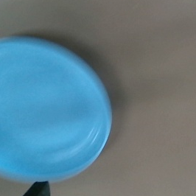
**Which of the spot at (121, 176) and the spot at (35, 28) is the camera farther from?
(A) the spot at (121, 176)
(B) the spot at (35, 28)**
(A) the spot at (121, 176)

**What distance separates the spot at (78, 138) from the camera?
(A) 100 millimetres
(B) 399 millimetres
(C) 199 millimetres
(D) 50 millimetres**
(B) 399 millimetres

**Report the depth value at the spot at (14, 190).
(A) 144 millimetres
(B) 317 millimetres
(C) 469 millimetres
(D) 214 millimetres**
(C) 469 millimetres

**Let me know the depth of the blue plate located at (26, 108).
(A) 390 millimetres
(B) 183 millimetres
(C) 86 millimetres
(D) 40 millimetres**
(A) 390 millimetres

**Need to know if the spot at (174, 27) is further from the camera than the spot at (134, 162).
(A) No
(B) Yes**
(A) No

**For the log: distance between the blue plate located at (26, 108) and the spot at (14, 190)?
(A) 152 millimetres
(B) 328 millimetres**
(A) 152 millimetres

